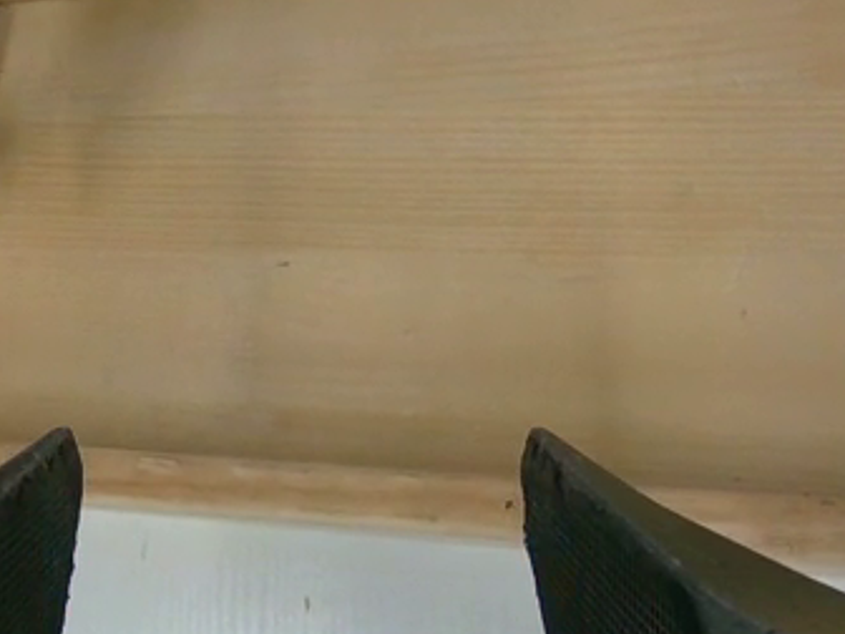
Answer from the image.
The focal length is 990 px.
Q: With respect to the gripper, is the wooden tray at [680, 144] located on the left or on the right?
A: right
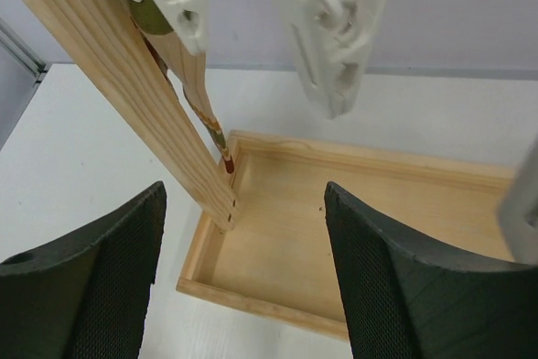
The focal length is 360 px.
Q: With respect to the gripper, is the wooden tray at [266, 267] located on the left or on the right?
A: right
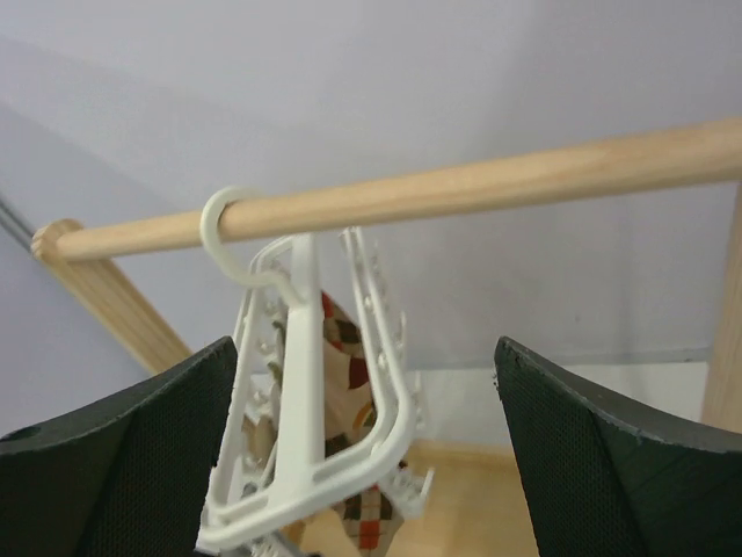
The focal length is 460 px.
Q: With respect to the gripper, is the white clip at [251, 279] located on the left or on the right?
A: left
